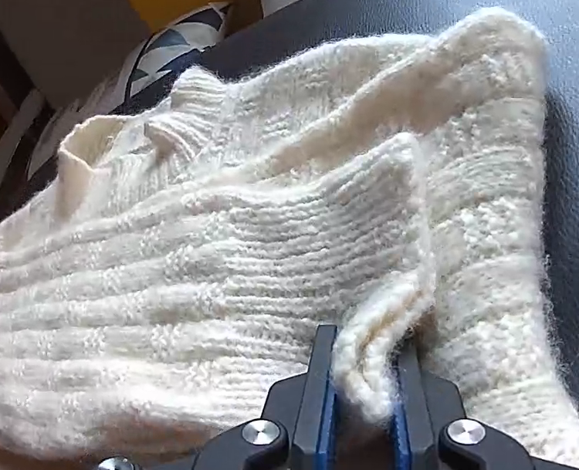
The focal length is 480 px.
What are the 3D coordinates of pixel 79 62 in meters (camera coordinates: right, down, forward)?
(-0.472, -0.365, 0.923)

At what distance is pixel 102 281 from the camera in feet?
0.653

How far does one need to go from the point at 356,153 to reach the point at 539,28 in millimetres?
98

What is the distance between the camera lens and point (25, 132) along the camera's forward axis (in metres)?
0.951

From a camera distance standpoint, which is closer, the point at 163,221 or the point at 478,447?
the point at 478,447

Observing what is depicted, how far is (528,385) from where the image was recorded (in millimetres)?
95

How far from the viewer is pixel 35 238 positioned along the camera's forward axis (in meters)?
0.270

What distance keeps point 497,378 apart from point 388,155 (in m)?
0.073

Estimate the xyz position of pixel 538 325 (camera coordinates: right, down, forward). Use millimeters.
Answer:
(59, 23, 102)

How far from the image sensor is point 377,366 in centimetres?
10.4

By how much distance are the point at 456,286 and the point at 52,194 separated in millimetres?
262

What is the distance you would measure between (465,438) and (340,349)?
0.134 feet

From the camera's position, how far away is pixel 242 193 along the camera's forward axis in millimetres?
179

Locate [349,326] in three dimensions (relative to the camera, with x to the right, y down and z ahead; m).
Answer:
(0.014, 0.023, 0.115)

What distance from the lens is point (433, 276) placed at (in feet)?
0.387

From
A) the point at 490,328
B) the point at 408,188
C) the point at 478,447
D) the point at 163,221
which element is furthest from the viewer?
the point at 163,221

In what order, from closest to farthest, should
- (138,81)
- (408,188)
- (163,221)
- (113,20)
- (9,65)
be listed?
(408,188), (163,221), (138,81), (113,20), (9,65)

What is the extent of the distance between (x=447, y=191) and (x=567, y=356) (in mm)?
58

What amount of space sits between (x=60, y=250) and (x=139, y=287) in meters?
0.090

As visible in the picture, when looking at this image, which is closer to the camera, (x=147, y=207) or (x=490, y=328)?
(x=490, y=328)

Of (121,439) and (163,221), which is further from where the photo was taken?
(163,221)

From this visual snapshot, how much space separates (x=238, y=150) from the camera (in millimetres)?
215

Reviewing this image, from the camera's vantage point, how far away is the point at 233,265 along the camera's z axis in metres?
0.160
